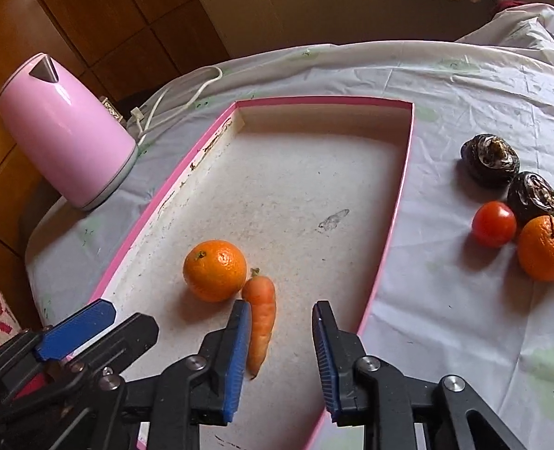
(1) Let me know the depth of the spot at pixel (305, 14).
Solution: 106.2 centimetres
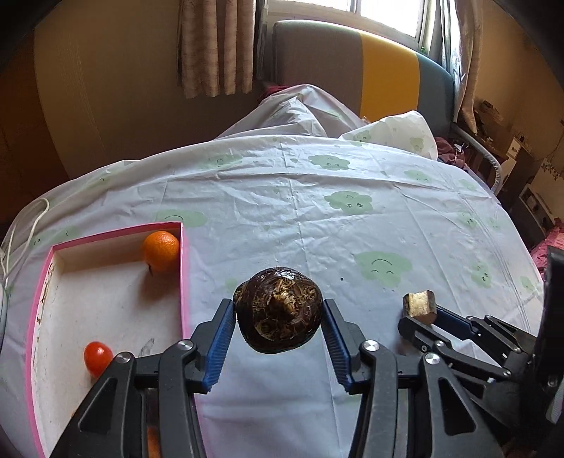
(2) Let me know the depth of the spot at pixel (406, 179).
Solution: 31.5 centimetres
